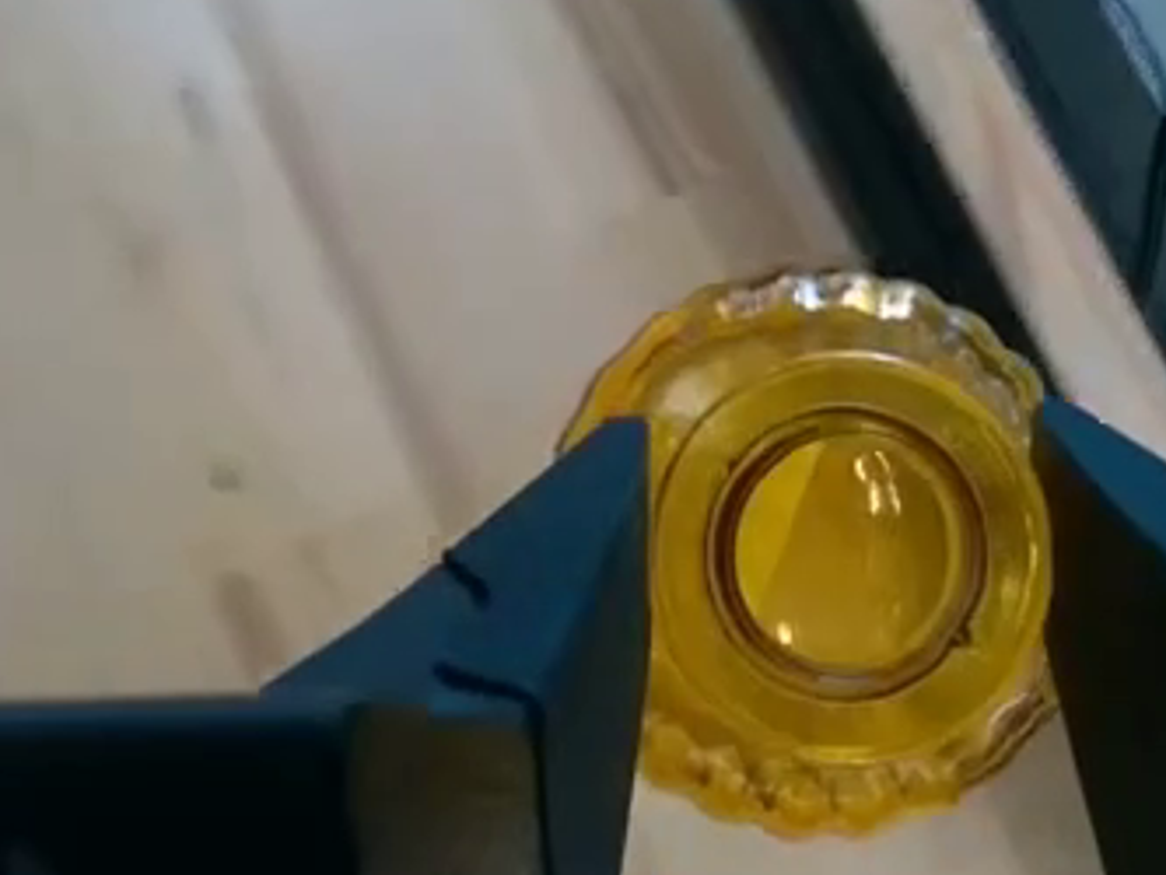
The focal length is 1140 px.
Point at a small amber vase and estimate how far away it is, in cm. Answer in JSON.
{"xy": [835, 397], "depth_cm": 10.2}
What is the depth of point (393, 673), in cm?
6.1
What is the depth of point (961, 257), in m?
0.214
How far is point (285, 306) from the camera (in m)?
0.221
